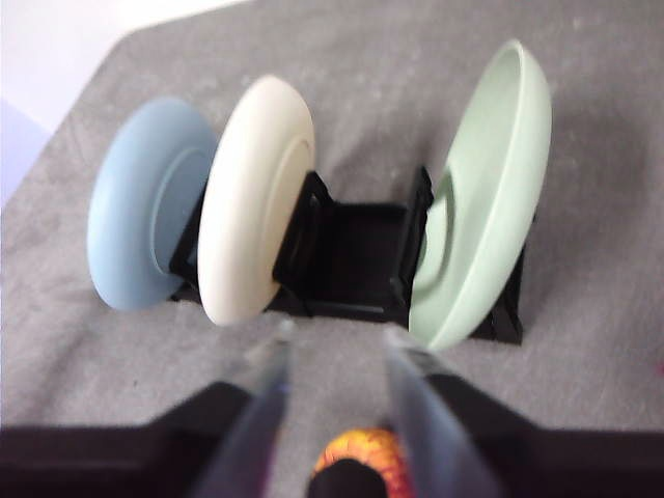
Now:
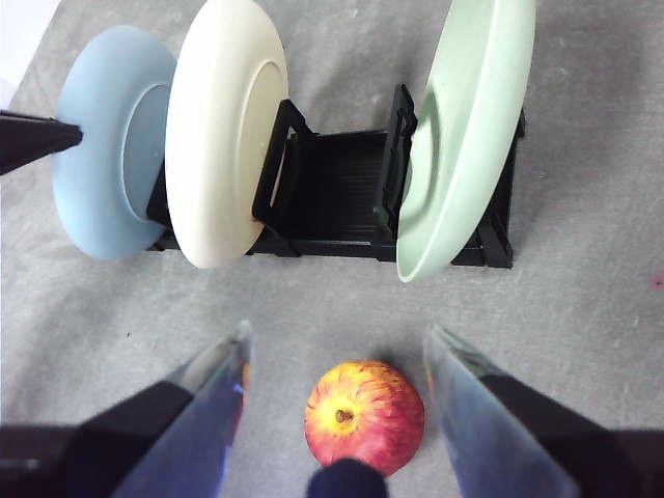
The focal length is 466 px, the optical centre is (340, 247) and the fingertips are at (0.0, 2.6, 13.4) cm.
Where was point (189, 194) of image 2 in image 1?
[218, 254]
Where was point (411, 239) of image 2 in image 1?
[424, 310]
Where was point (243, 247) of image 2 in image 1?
[259, 305]
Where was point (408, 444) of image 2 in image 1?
out of view
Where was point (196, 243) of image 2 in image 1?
[217, 299]
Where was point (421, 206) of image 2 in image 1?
[434, 279]
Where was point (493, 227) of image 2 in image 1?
[504, 304]
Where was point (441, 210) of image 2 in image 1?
[460, 288]
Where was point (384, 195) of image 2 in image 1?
[400, 267]
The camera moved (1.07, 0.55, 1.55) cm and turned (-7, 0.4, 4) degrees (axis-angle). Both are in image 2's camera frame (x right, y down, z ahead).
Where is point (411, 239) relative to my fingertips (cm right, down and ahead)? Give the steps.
Same point in image 1: (424, 310)
Lens distortion: small
Without the rotation = (424, 310) rotated by (7, -0.4, -4) degrees = (422, 247)
Parallax in x = 422 - 411 = 11 px
Pixels from centre = 422 - 340 = 82 px
Depth = (focal length · move right - pixels from centre · move ahead) / parallax = (466 · 1.07 - 82 · 1.55) / 11 = (498.62 - 127.1) / 11 = 371.52 / 11 = 33.8 cm
Right of the camera = (x - centre x) · depth / focal length = (411 - 340) · 33.8 / 466 = 5.1 cm
Down from the camera = (y - centre y) · depth / focal length = (239 - 247) · 33.8 / 466 = -0.6 cm
Offset = (right, down, depth) - fingertips = (5.1, -0.6, 33.8) - (0.0, 2.6, 13.4) = (5.1, -3.2, 20.4) cm
Is that point where the fingertips would close? no
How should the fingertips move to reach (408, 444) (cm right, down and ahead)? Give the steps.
Same point in image 1: out of view, so can't triangulate
Depth ≈ 27.5 cm
Right of the camera = (x - centre x) · depth / focal length = (408 - 340) · 27.5 / 466 = 4.0 cm
Down from the camera = (y - centre y) · depth / focal length = (444 - 247) · 27.5 / 466 = 11.6 cm
Offset = (right, down, depth) - fingertips = (4.0, 11.6, 27.5) - (0.0, 2.6, 13.4) = (4.0, 9.0, 14.1) cm
Is that point where the fingertips would close? no
